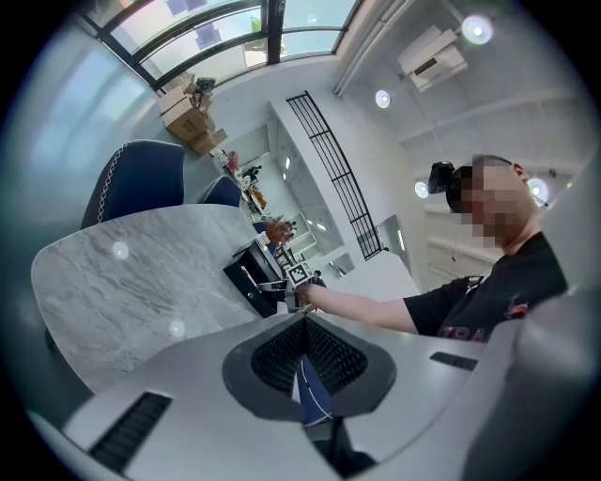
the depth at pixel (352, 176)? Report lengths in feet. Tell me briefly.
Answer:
I'd estimate 13.2 ft.
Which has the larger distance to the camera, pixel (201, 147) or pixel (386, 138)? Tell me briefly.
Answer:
Pixel (386, 138).
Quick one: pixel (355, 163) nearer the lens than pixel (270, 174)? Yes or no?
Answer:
yes
